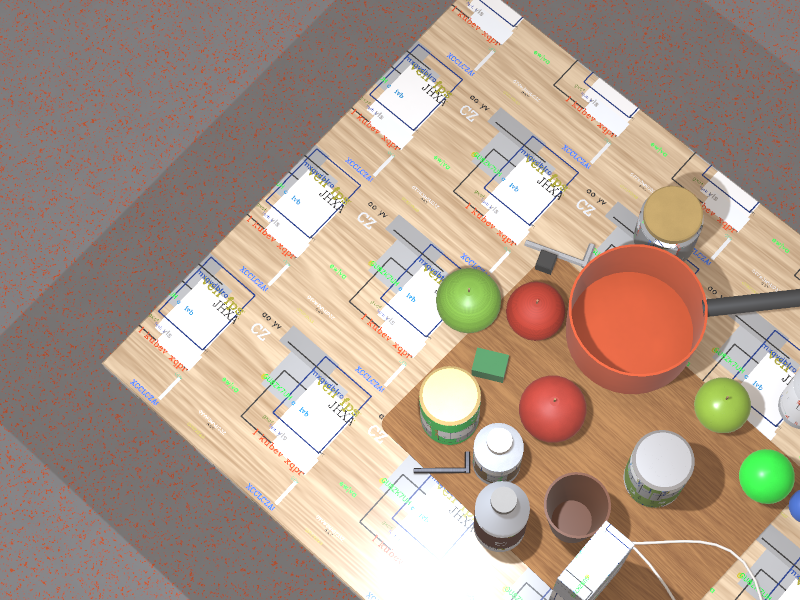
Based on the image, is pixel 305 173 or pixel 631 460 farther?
pixel 305 173

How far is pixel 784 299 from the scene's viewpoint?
2.124 meters

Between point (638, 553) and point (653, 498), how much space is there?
0.081 m

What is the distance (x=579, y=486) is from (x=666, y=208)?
364 mm

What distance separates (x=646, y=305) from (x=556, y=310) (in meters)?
0.134

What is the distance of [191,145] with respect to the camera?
301.3 centimetres

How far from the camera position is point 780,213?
294.9cm

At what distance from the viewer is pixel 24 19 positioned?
3095mm

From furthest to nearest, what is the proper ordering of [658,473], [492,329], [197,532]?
1. [197,532]
2. [492,329]
3. [658,473]

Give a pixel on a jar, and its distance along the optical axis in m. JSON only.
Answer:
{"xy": [670, 221], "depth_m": 2.173}

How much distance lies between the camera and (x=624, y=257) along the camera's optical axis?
2201mm

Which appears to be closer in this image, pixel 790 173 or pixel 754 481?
pixel 754 481

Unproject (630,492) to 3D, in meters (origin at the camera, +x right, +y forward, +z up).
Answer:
(0.284, 2.150, -0.237)

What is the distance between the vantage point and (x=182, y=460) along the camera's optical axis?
2.844 metres

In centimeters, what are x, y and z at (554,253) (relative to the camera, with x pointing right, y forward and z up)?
(20.0, 226.1, 6.0)

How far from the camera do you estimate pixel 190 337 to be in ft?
7.370

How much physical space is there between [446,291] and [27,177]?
1.094 metres

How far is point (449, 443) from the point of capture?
218.1 cm
